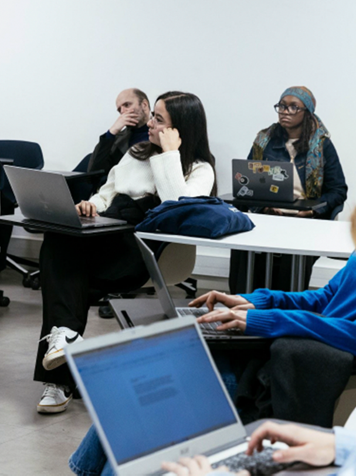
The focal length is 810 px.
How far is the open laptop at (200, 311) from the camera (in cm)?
200.8
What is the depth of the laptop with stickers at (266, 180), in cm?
390.4
